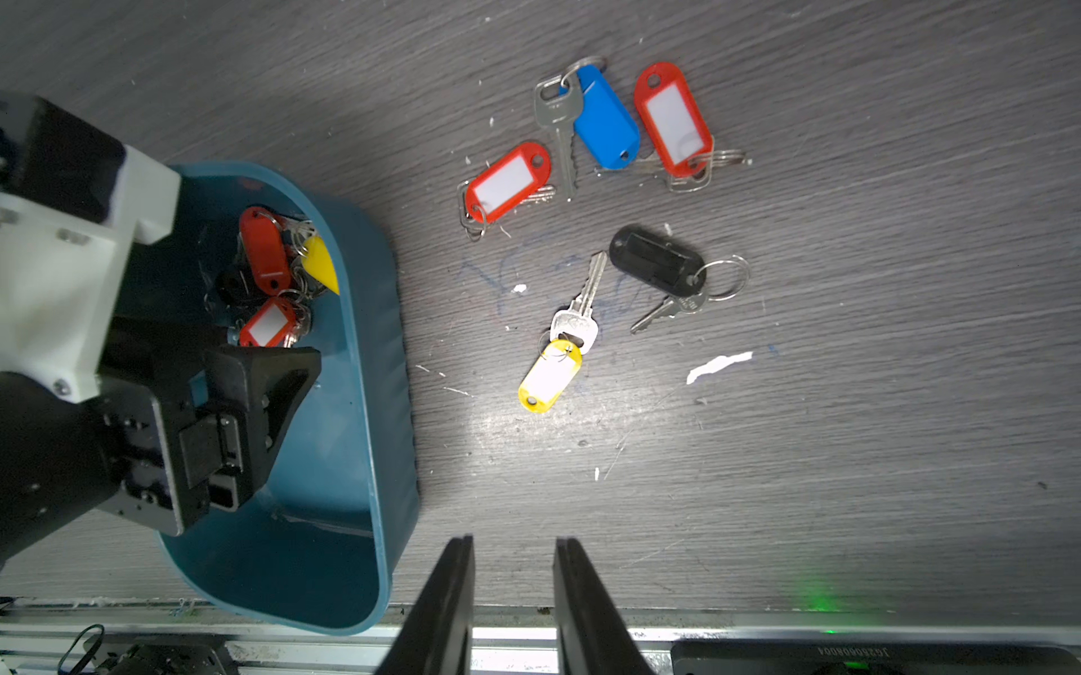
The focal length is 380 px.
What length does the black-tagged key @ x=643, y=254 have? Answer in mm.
That's around 49 millimetres.
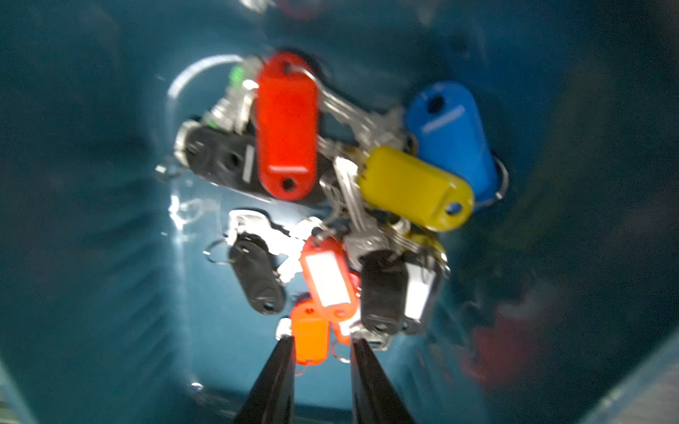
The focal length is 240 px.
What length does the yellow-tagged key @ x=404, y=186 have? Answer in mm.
That's around 42 millimetres.
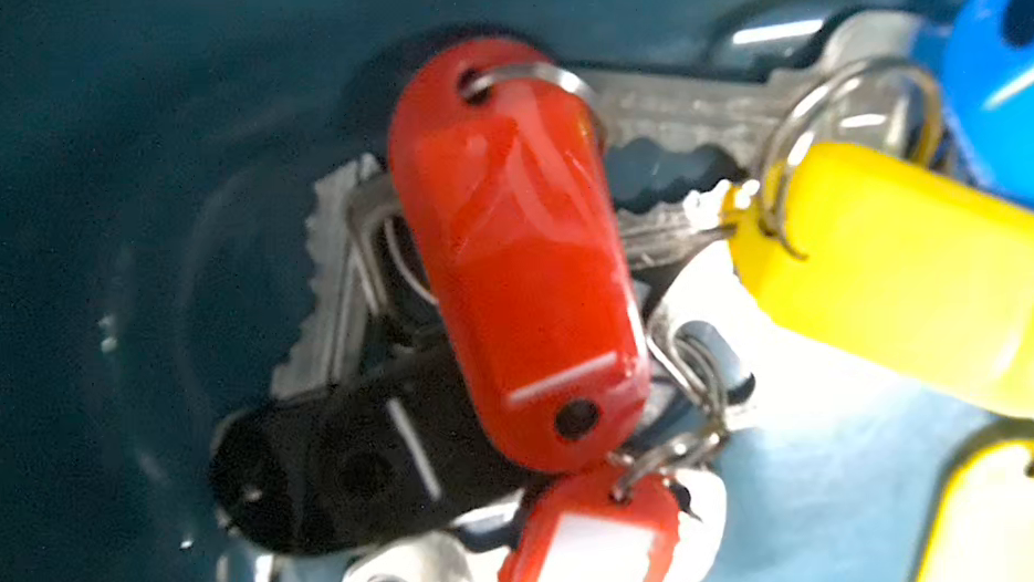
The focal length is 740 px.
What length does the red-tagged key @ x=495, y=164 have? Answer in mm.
That's around 47 millimetres.
